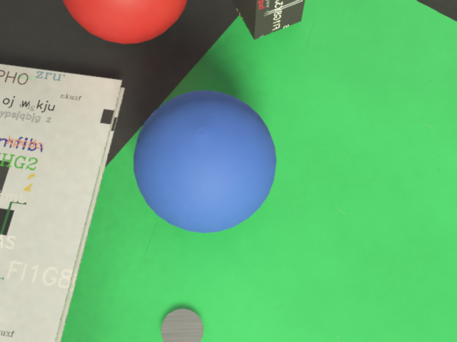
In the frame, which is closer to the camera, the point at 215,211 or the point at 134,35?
the point at 215,211

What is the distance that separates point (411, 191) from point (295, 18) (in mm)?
119

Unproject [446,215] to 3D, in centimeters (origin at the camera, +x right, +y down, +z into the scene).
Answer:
(11.2, 2.3, 29.2)

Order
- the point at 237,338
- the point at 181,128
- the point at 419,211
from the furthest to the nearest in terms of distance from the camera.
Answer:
1. the point at 419,211
2. the point at 237,338
3. the point at 181,128

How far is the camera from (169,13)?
11.73 inches

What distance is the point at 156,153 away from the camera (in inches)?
9.47

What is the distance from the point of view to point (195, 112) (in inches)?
9.48

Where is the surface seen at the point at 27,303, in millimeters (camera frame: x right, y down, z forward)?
(-94, 62, 267)

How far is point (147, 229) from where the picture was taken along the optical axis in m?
0.290

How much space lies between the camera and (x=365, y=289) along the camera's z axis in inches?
10.94

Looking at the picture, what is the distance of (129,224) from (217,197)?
0.071 meters

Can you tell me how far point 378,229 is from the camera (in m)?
0.289

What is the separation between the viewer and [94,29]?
11.76 inches

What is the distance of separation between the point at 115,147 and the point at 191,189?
3.38 inches

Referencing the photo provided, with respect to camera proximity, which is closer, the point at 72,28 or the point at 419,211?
the point at 419,211

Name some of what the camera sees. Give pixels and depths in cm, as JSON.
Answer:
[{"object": "ball", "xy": [204, 161], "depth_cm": 23.4}]

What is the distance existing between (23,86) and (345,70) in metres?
0.180

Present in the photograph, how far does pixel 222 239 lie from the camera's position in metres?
0.288
